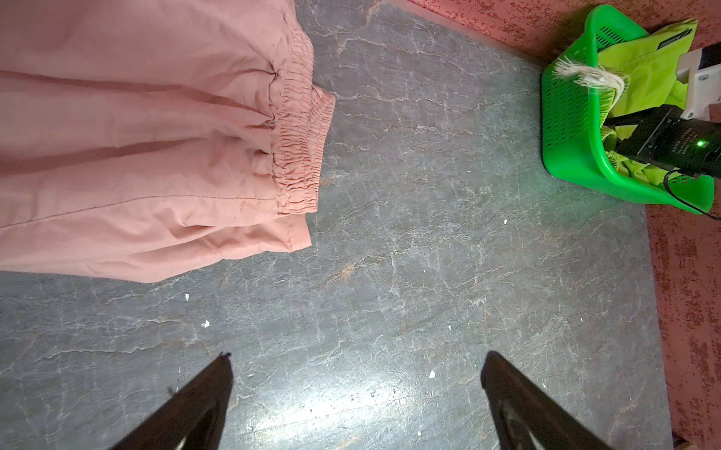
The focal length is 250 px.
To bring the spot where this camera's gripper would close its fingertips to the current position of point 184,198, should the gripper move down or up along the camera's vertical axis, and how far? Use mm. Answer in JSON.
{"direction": "up", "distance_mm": 70}

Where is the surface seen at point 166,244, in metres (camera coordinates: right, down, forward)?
(-0.154, 0.016, 0.204)

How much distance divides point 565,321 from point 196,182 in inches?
22.22

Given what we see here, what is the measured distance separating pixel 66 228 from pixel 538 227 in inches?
22.30

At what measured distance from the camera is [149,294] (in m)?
0.223

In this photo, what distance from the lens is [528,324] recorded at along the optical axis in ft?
1.294

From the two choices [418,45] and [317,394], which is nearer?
[317,394]

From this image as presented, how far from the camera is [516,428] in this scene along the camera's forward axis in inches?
3.15

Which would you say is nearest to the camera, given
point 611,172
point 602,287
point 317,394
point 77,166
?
point 77,166

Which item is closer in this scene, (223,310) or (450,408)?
(223,310)

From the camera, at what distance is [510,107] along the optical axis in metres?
0.430

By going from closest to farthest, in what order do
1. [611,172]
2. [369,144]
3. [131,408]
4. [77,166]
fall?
1. [77,166]
2. [131,408]
3. [369,144]
4. [611,172]

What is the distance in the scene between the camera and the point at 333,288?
28.5 centimetres

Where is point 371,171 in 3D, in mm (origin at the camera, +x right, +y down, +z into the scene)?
(17, -61, 318)

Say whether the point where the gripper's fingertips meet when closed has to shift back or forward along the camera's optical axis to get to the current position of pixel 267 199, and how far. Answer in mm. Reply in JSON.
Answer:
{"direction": "forward", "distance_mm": 136}

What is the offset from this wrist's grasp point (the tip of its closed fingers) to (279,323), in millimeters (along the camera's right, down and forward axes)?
(-79, 45, 166)

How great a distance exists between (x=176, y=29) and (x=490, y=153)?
16.21 inches

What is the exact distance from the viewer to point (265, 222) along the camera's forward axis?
25.1cm

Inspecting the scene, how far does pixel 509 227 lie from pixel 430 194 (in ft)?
0.509

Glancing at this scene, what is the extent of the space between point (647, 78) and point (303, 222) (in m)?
0.653

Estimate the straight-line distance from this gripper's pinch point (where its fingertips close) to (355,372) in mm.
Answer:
217

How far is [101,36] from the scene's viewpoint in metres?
0.198

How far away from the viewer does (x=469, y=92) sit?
0.397 meters

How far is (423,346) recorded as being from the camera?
0.320 metres

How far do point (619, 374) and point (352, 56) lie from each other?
693mm

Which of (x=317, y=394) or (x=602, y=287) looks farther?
(x=602, y=287)

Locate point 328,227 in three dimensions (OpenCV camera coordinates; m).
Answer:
(-0.033, 0.004, 0.290)
